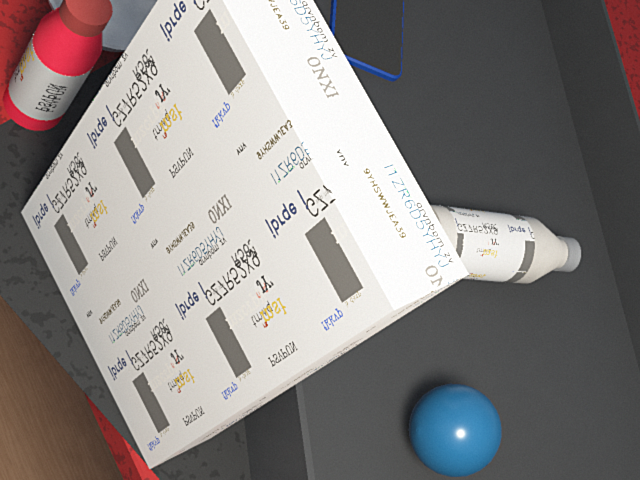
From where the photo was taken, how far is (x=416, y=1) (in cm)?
100.0

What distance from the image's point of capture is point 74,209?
25.67 inches

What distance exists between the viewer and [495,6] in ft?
3.469

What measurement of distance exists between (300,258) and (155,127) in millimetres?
118

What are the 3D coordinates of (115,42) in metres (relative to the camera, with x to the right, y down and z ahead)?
(-0.154, -0.149, 0.801)

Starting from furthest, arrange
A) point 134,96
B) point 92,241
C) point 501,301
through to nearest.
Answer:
1. point 501,301
2. point 92,241
3. point 134,96

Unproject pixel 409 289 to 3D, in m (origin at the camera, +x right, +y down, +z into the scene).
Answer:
(0.039, 0.022, 0.467)

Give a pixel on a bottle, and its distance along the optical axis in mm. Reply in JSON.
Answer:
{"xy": [505, 245], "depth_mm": 846}

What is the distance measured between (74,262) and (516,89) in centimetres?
51.3

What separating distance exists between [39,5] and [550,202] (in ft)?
1.577

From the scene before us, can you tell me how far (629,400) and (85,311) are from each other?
1.611ft

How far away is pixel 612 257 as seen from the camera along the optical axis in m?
0.983

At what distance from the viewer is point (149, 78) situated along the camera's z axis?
0.548m

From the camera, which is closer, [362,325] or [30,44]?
[362,325]

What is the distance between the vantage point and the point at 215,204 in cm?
53.7

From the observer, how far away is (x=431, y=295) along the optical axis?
1.630 ft

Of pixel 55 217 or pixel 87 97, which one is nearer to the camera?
pixel 55 217

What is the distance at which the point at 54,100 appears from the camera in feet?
2.331
